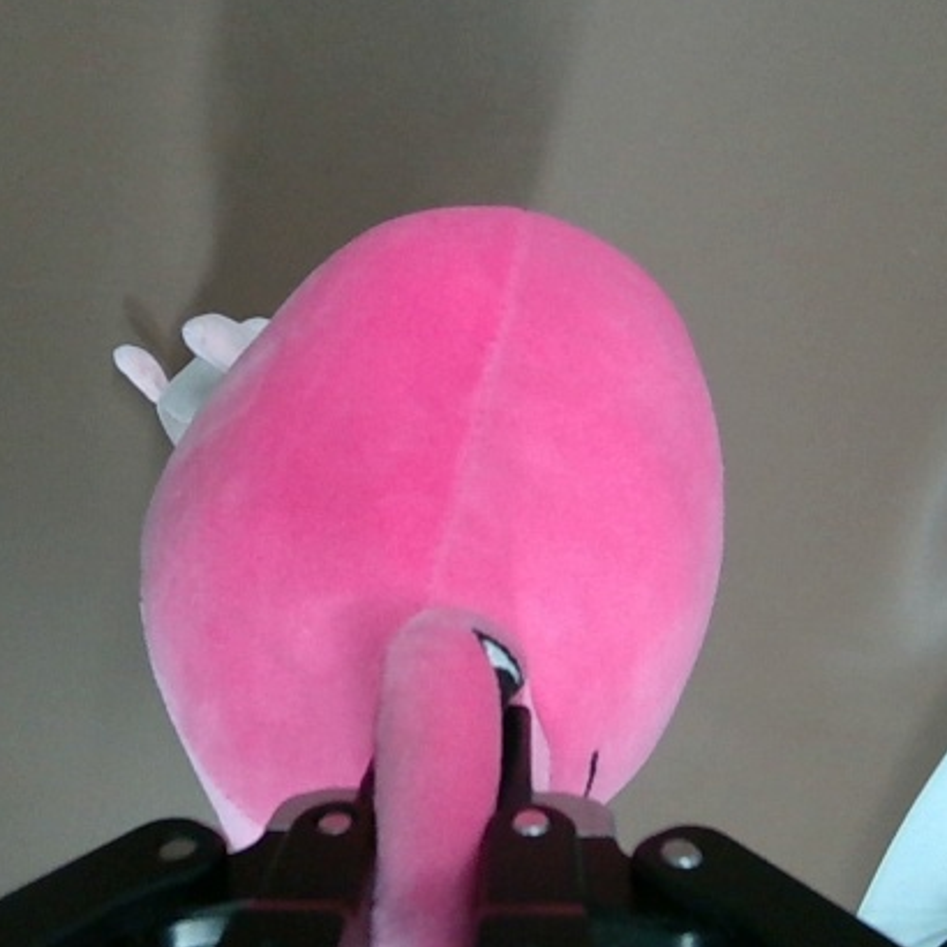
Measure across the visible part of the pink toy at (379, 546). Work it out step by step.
Actual size ≈ 12.1 cm
Edge pixels: (199, 410), (649, 750)
Size in pixels = sqrt((649 - 199)^2 + (750 - 410)^2) = 564 px
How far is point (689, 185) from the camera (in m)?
0.471
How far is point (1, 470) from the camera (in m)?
0.471
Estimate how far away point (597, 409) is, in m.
0.185
